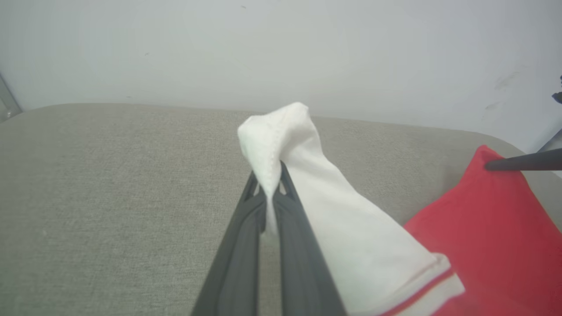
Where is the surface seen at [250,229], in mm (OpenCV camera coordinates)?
(-9, 25, 67)

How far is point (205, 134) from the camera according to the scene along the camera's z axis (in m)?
0.333

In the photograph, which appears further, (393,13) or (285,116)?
(393,13)

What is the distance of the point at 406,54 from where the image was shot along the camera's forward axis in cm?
55.8

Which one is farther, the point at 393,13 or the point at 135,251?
the point at 393,13

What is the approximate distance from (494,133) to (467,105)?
237 millimetres

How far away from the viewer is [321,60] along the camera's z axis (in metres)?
0.539

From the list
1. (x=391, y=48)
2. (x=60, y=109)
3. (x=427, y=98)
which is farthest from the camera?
(x=427, y=98)

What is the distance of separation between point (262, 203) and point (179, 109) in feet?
1.296

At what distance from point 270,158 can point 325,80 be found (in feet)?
1.767

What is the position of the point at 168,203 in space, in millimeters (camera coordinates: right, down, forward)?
(-116, 56, 223)

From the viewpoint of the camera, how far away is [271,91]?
572 mm

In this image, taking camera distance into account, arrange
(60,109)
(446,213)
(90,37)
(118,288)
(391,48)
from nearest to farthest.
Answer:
1. (118,288)
2. (446,213)
3. (60,109)
4. (90,37)
5. (391,48)

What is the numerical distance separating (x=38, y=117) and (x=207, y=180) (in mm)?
313

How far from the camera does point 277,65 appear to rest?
1.750 feet

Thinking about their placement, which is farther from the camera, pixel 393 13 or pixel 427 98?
pixel 427 98

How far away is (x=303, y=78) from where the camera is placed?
0.562 meters

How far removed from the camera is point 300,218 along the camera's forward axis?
0.070 meters

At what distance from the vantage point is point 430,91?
63.8 cm

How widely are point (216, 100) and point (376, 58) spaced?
0.432 meters

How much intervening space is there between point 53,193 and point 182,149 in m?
0.138

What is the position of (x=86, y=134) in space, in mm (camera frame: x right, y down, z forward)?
(-274, -23, 297)

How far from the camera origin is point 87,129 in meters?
0.306
